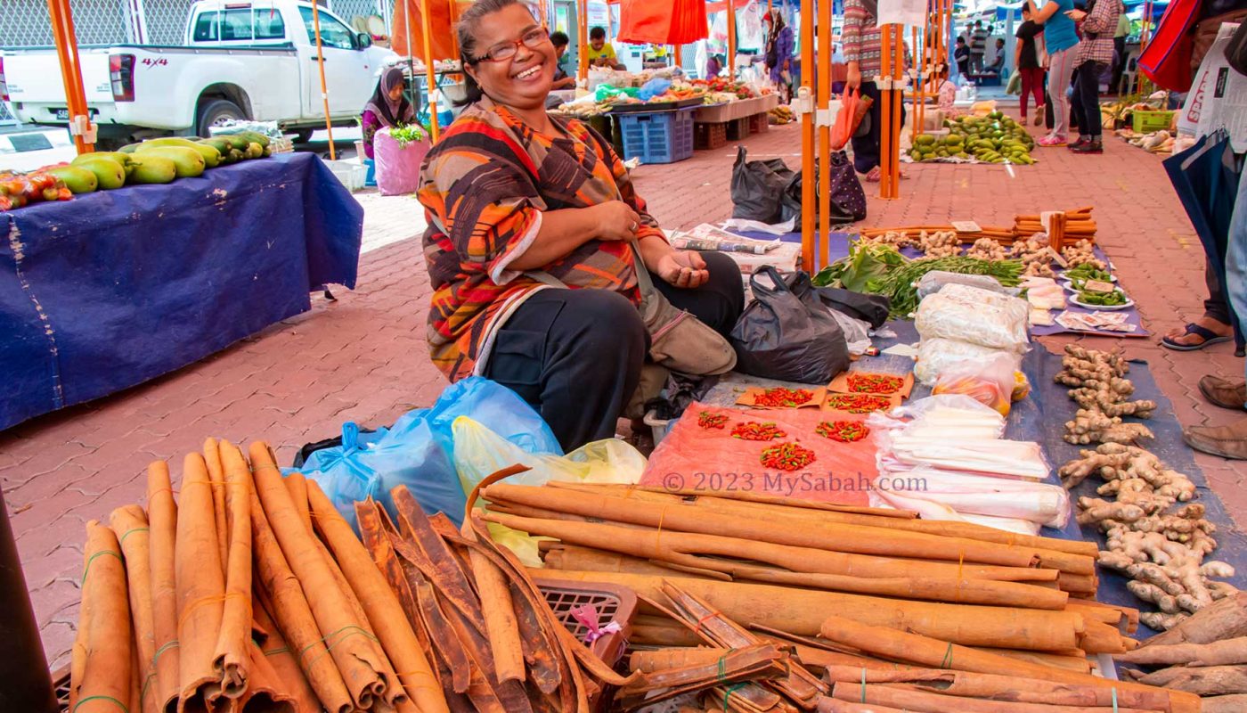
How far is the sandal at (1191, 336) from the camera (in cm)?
425.8
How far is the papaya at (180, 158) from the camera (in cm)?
472.3
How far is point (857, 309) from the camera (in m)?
4.12
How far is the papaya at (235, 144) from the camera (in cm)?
519.5
